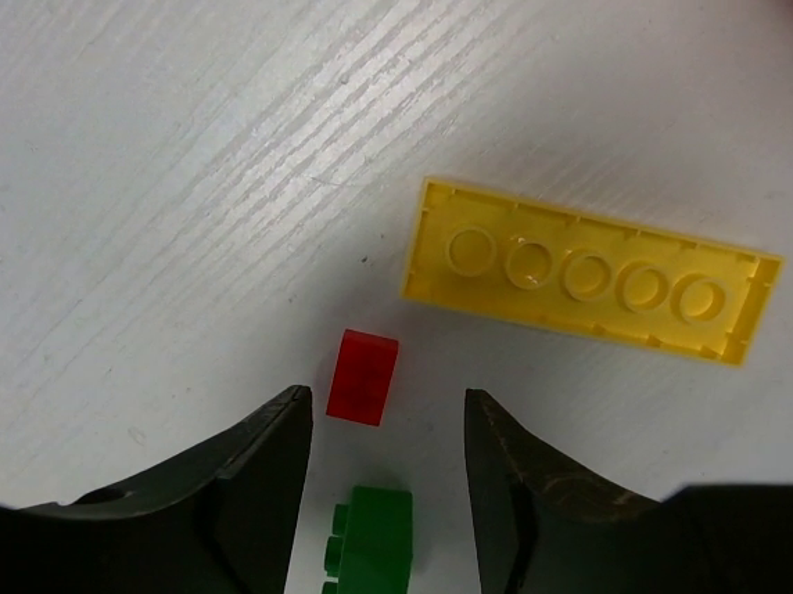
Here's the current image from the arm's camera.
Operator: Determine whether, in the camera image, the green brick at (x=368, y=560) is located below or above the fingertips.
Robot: Below.
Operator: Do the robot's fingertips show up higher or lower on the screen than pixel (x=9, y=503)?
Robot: Higher.
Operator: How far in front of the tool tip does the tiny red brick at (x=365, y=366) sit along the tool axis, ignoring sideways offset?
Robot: 0.9 centimeters.
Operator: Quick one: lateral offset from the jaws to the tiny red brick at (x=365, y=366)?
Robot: Left 0.6 centimeters.
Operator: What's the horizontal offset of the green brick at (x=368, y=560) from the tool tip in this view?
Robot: Left 0.4 centimeters.
